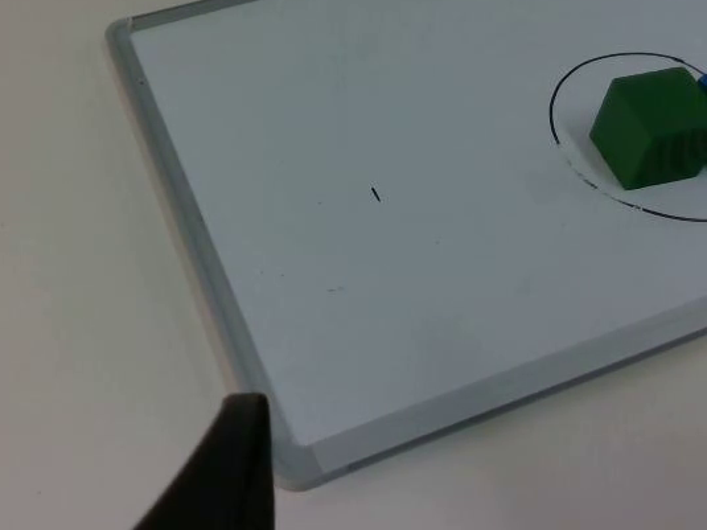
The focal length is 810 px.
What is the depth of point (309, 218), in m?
0.503
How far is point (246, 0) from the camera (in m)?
0.649
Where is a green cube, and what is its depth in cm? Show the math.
Pixel: (653, 131)
Endpoints: (640, 74), (661, 182)
Size in pixels = sqrt((661 - 640)^2 + (182 - 74)^2) = 110 px
Actual size ≈ 6.8 cm
Depth = focal length * actual size / size in pixels = 810 * 6.8 / 110 = 50.1 cm
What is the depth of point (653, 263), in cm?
47.3
